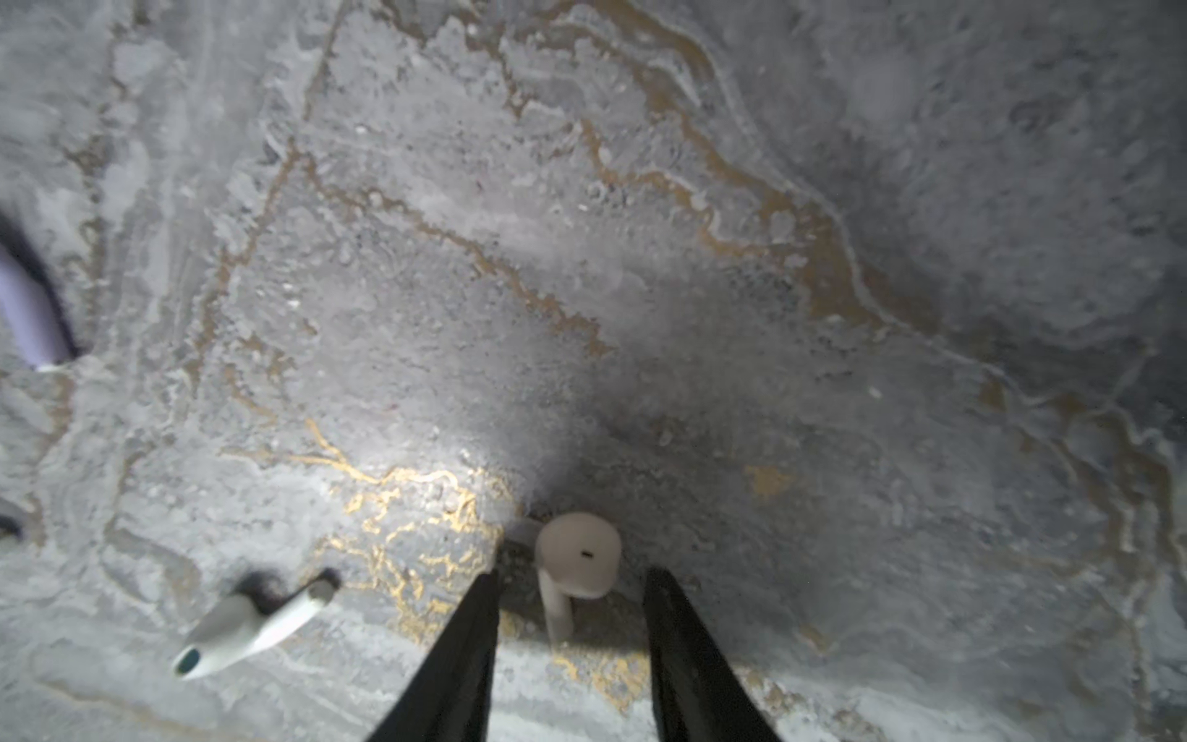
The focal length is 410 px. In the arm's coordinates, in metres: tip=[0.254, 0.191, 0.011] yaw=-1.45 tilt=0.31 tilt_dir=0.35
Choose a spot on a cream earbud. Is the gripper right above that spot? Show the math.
Cream earbud: pixel (579, 564)
Going straight down, the gripper lands at: (567, 597)
Gap right in the picture ≈ 0.003 m
Gap up in the picture ≈ 0.009 m
Picture right, in the arm's axes = (cos(yaw), sin(yaw)) = (cos(-1.45), sin(-1.45)) = (0.121, -0.993)
Picture up, in the arm's axes = (-sin(yaw), cos(yaw)) = (0.993, 0.121)
Move = gap right × picture right + gap up × picture up = 0.003 × (0.121, -0.993) + 0.009 × (0.993, 0.121) = (0.009, -0.002) m
Goal = tip + move = (0.254, 0.191) + (0.009, -0.002) = (0.263, 0.189) m
Length of the move = √(0.009² + (-0.002)²) = 0.009 m
Lined up (within 0.02 m)? 0.009 < 0.02, so yes
